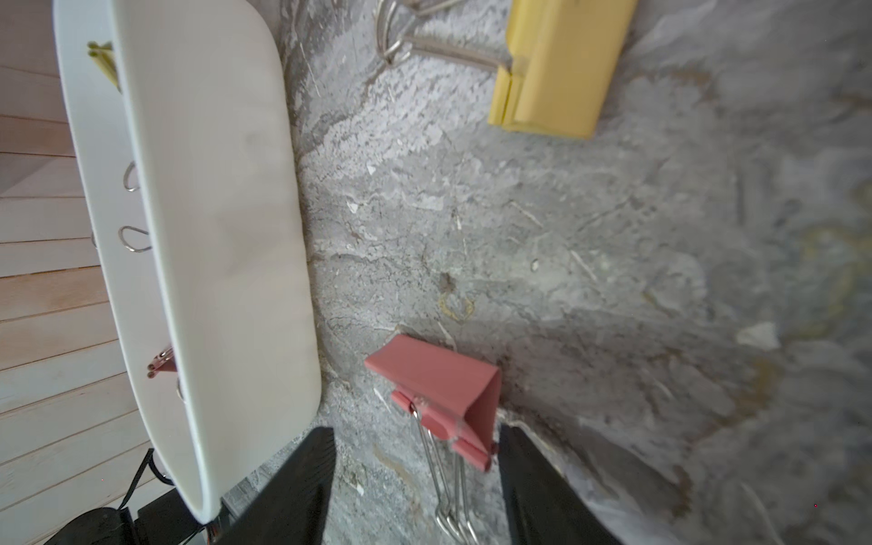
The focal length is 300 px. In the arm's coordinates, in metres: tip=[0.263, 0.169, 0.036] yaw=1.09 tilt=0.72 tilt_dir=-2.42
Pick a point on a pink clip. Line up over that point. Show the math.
Pink clip: pixel (438, 392)
Where the gripper would land: (467, 397)
Offset right in the picture: about 0.002 m
Offset up in the picture: about 0.015 m
Picture right, in the arm's axes = (cos(yaw), sin(yaw)) = (cos(1.09), sin(1.09)) = (0.462, 0.887)
Picture up, in the arm's axes = (-sin(yaw), cos(yaw)) = (-0.887, 0.462)
Move = offset right * picture right + offset up * picture up = 0.002 * (0.462, 0.887) + 0.015 * (-0.887, 0.462) = (-0.012, 0.009) m
New position = tip + move = (0.263, 0.169) + (-0.012, 0.009) = (0.251, 0.178) m
Distance to move = sqrt((-0.012)^2 + 0.009^2) = 0.015 m
Lined up before moving (within 0.02 m)? 0.015 < 0.02, so yes
